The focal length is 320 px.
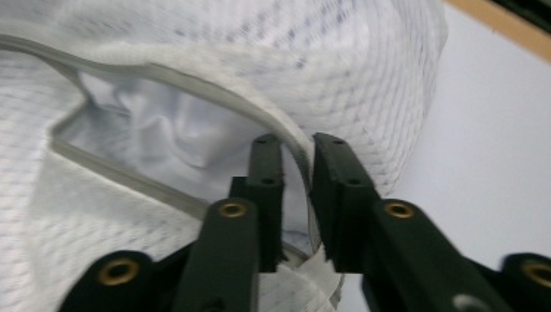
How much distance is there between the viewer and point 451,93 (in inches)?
9.40

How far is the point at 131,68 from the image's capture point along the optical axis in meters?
0.133

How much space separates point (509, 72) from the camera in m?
0.266

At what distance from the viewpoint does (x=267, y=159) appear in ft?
0.300

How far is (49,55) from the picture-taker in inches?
6.23

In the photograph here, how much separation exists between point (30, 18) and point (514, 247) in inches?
11.89

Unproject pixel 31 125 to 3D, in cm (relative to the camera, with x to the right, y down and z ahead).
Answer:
(-11.4, -1.4, 14.5)

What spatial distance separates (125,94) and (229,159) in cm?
6.0

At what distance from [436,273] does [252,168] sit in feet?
0.161

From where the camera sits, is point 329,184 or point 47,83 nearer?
point 329,184

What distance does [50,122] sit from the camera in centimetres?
14.9

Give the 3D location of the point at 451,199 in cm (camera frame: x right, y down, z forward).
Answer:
(10.8, 2.7, 19.9)

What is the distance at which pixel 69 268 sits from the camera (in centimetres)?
11.8

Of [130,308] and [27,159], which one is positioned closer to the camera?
[130,308]

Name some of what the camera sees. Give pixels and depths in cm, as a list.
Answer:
- zipper hem (201, 89): 11.4 cm

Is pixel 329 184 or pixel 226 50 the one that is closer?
pixel 329 184

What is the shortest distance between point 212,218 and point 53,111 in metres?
0.134

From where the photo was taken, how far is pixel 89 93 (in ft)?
0.524
